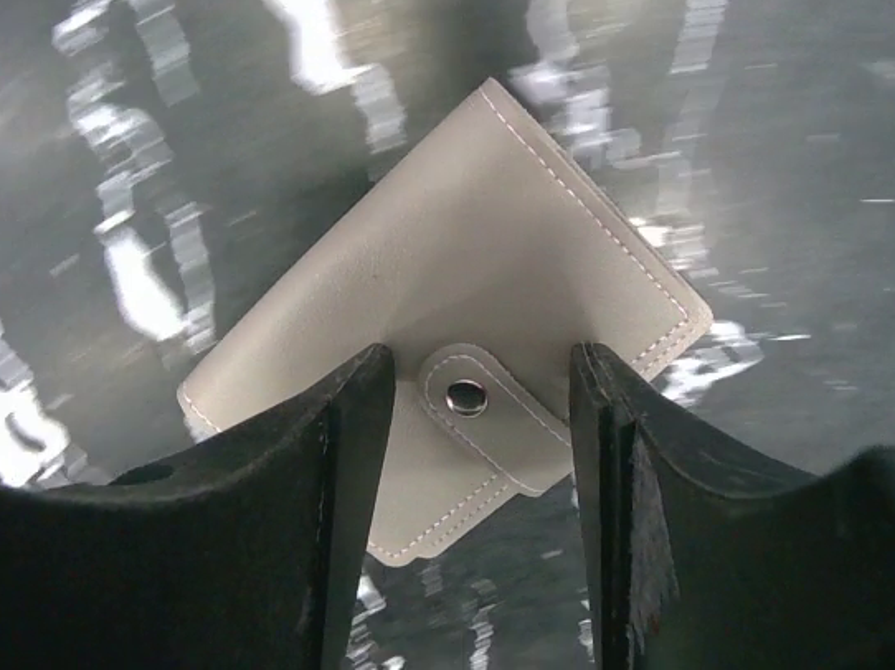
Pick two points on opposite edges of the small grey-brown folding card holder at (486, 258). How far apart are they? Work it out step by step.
Real size ~ 7.8 cm
Edge pixels: (327, 235), (568, 471)
Apparent size = sqrt((568 - 327)**2 + (471 - 235)**2) = 337 px
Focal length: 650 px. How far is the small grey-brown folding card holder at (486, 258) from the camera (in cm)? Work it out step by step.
Depth = focal length * real size / apparent size = 650 * 7.8 / 337 = 15.0 cm
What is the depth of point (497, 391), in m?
0.148
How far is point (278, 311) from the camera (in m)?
0.145
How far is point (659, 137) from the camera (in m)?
0.146
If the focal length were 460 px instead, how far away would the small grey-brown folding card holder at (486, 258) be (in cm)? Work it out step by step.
Depth = focal length * real size / apparent size = 460 * 7.8 / 337 = 10.6 cm
